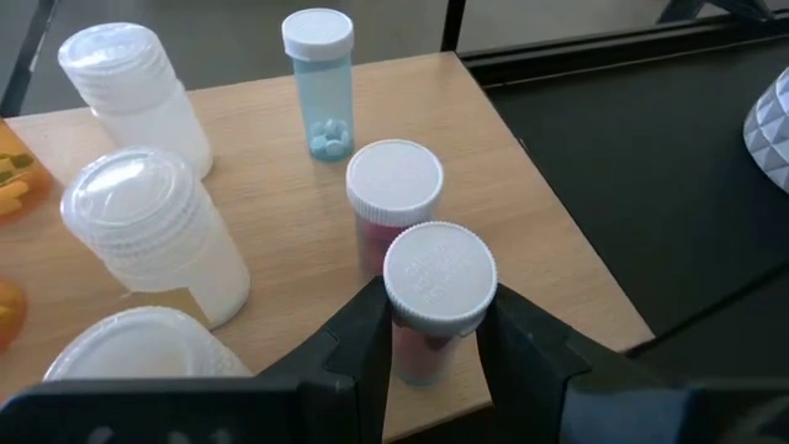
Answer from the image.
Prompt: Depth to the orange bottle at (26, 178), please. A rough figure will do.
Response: Roughly 16 cm.

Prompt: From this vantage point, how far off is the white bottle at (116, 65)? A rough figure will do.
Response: Roughly 13 cm.

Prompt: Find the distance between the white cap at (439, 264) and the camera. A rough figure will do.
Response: Roughly 9 cm.

